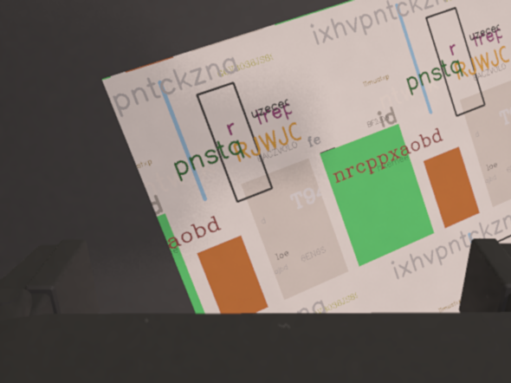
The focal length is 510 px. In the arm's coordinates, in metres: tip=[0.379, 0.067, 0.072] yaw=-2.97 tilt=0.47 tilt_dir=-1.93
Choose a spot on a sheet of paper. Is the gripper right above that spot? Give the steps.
Sheet of paper: pixel (350, 153)
Going straight down, the gripper lands at: (234, 245)
Gap right in the picture ≈ 0.042 m
Gap up in the picture ≈ 0.031 m
Picture right, in the arm's axes = (cos(yaw), sin(yaw)) = (cos(-2.97), sin(-2.97)) = (-0.985, -0.171)
Picture up, in the arm's axes = (-sin(yaw), cos(yaw)) = (0.171, -0.985)
Move = gap right * picture right + gap up * picture up = 0.042 * (-0.985, -0.171) + 0.031 * (0.171, -0.985) = (-0.036, -0.038) m
Target = tip + move = (0.379, 0.067) + (-0.036, -0.038) = (0.343, 0.029) m
Length of the move = sqrt((-0.036)^2 + (-0.038)^2) = 0.052 m
Lined up (within 0.02 m)? 0.052 >= 0.02, so no
